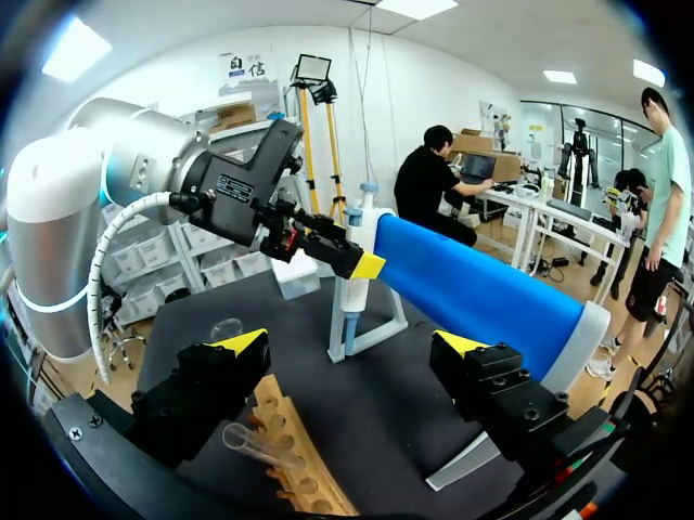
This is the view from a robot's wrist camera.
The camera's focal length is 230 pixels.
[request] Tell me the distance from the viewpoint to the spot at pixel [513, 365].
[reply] The depth of the spot at pixel [513, 365] is 0.06 m.
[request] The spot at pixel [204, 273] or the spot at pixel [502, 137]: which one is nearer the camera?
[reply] Of the spot at pixel [204, 273] and the spot at pixel [502, 137], the shallower in depth is the spot at pixel [204, 273].
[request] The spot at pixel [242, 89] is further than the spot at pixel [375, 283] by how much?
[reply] The extra depth of the spot at pixel [242, 89] over the spot at pixel [375, 283] is 1.01 m.
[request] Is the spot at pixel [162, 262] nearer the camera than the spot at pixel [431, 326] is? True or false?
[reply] false
